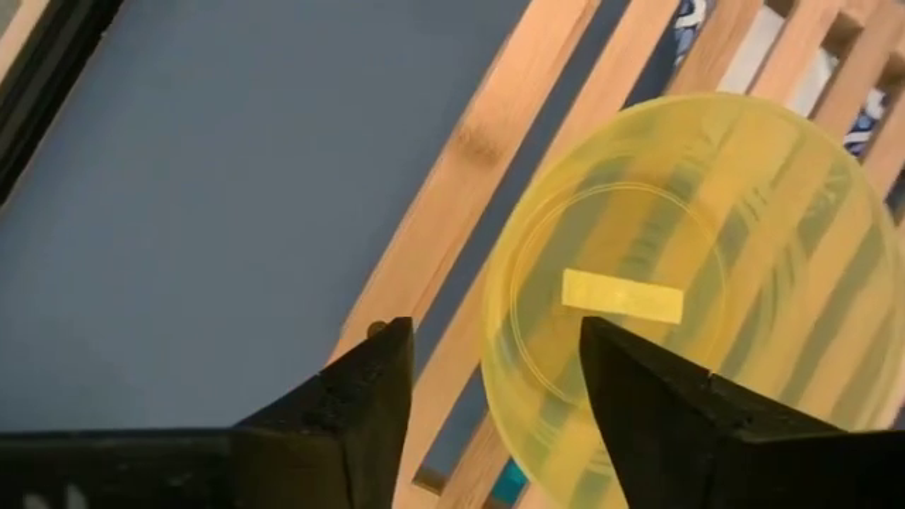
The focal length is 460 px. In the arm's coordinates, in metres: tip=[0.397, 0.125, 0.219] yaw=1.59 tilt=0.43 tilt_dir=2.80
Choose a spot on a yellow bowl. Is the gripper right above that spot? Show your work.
Yellow bowl: at (702, 232)
Spot straight below the gripper: (463, 322)
Offset right in the image ≈ 0.095 m
Offset up in the image ≈ 0.033 m
Image right, in the arm's axes = (cos(yaw), sin(yaw)) = (cos(1.59), sin(1.59)) = (-0.019, 1.000)
Image up, in the arm's axes = (-sin(yaw), cos(yaw)) = (-1.000, -0.019)
Move = offset right × image right + offset up × image up = 0.095 × (-0.019, 1.000) + 0.033 × (-1.000, -0.019) = (-0.035, 0.094) m
New position = tip + move = (0.397, 0.125) + (-0.035, 0.094) = (0.362, 0.219) m
Distance to move = √((-0.035)² + 0.094²) = 0.100 m
Lined up (within 0.02 m)? 0.100 ≥ 0.02, so no
